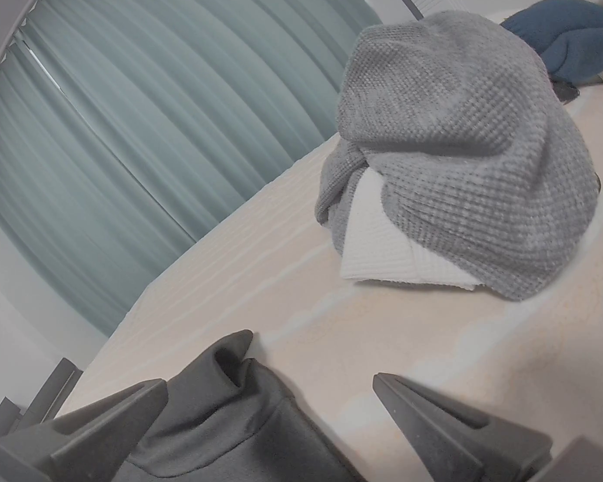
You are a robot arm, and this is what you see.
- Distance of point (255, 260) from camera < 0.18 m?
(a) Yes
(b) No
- b
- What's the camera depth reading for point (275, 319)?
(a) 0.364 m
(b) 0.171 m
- b
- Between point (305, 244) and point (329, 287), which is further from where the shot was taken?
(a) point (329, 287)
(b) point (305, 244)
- b
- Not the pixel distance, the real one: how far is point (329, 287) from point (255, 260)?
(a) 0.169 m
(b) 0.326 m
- a
